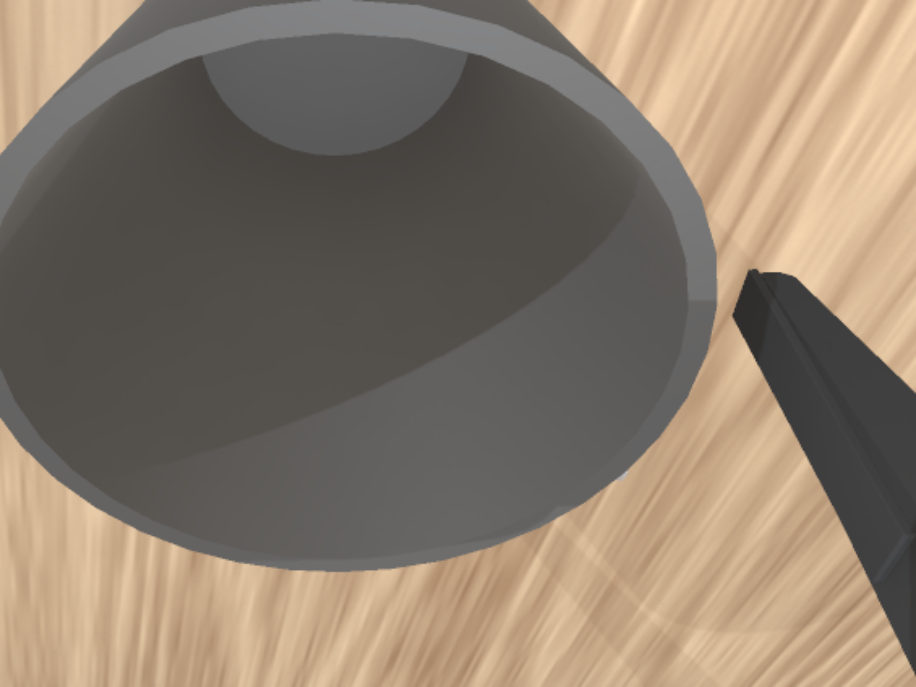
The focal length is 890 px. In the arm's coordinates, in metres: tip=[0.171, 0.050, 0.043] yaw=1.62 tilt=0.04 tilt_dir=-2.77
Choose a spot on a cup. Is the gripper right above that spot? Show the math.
Cup: at (338, 251)
Spot straight below the gripper: (333, 62)
Offset right in the picture ≈ 0.001 m
Offset up in the picture ≈ -0.025 m
Picture right, in the arm's axes = (cos(yaw), sin(yaw)) = (cos(1.62), sin(1.62)) = (-0.049, 0.999)
Picture up, in the arm's axes = (-sin(yaw), cos(yaw)) = (-0.999, -0.049)
Move = offset right × picture right + offset up × picture up = 0.001 × (-0.049, 0.999) + (-0.025) × (-0.999, -0.049) = (0.025, 0.002) m
New position = tip + move = (0.171, 0.050) + (0.025, 0.002) = (0.196, 0.052) m
Length of the move = √(0.025² + 0.002²) = 0.025 m
Lined up (within 0.02 m)? 0.025 ≥ 0.02, so no
